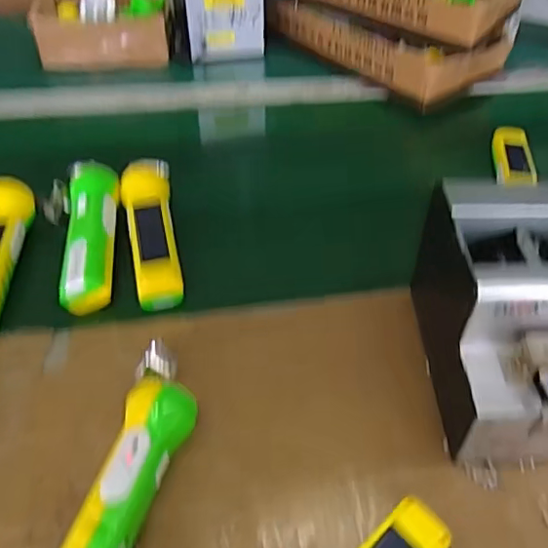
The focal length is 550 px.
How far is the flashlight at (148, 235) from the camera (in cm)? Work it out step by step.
Edge pixels: (141, 159), (160, 311)
Physical size ≈ 16.2 cm
Size in the image = √((160 − 141)² + (311 − 159)²) = 153 px
Distance = focal length × physical size / size in the image = 550 × 16.2 / 153 = 58.2 cm
